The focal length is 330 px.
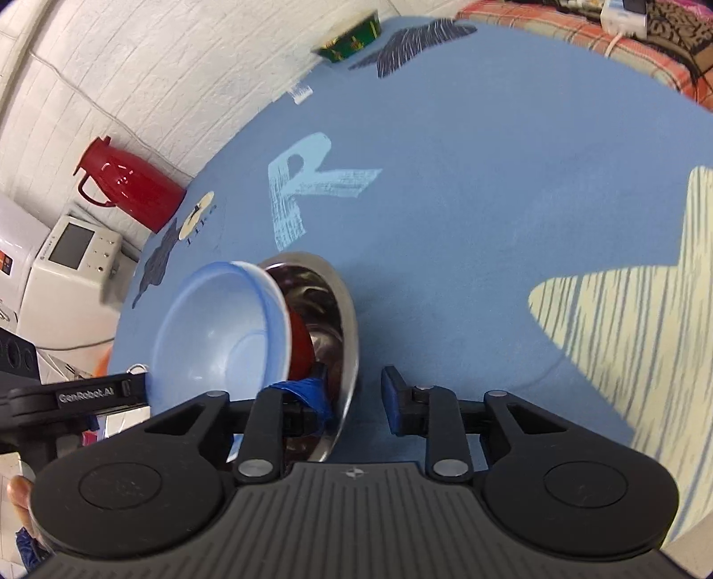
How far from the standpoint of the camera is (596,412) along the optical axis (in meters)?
0.102

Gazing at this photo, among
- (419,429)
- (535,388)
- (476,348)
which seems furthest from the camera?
(476,348)

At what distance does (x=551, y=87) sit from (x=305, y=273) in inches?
9.27

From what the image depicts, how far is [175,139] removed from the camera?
0.673 m

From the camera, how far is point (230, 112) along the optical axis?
66.9 centimetres

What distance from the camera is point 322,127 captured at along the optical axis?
1.265 ft

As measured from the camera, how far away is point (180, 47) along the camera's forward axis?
51.5 cm

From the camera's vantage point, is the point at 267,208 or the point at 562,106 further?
the point at 267,208

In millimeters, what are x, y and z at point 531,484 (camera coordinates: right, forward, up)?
(32, 47, -35)

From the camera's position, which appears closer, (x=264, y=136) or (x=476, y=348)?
(x=476, y=348)

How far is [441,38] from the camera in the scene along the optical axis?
0.342 metres

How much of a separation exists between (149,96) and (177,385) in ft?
2.524

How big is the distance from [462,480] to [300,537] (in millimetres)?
31

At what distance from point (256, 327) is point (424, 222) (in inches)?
4.74

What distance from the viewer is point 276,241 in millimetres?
301

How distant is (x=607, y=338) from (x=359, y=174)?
22.9 centimetres

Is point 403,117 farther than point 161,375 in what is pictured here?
Yes

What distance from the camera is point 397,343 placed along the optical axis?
176 mm

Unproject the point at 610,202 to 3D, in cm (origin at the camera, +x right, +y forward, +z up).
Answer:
(13.4, 13.3, 4.7)

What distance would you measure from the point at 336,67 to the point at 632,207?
0.575 meters

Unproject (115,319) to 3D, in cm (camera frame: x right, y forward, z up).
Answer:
(-65.2, 72.6, -7.8)

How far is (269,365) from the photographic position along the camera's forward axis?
0.117 meters

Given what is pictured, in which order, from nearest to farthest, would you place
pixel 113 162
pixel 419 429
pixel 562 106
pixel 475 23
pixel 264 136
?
pixel 419 429 < pixel 562 106 < pixel 475 23 < pixel 264 136 < pixel 113 162
